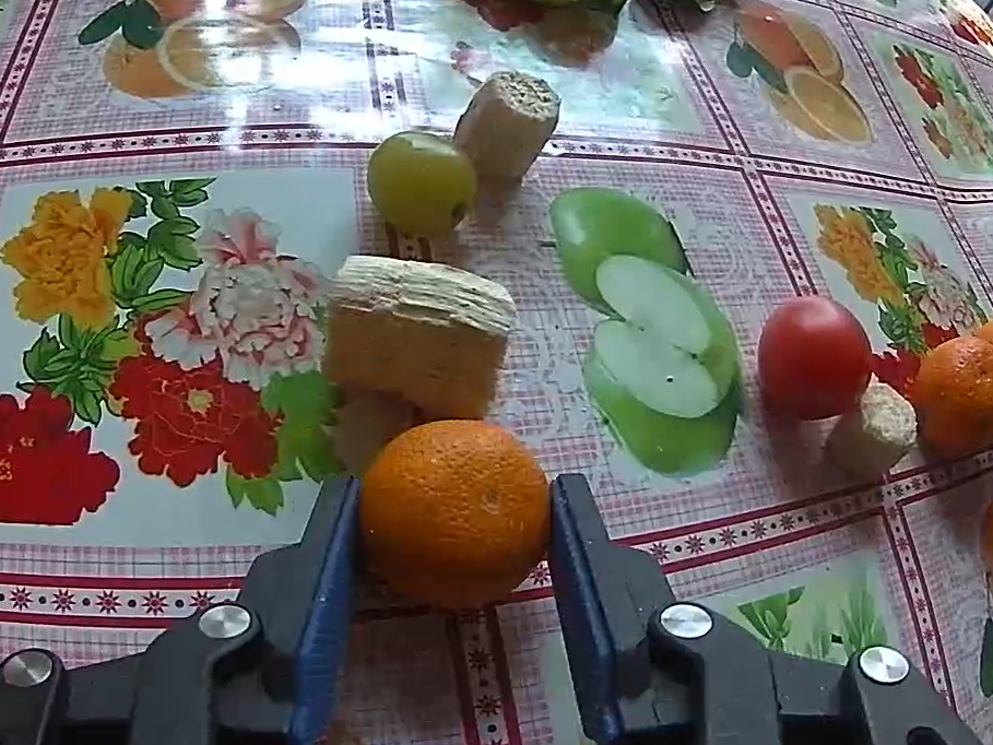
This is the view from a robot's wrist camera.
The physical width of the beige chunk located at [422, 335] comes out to 1.4 inches.
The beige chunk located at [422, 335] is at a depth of 5.1 inches.
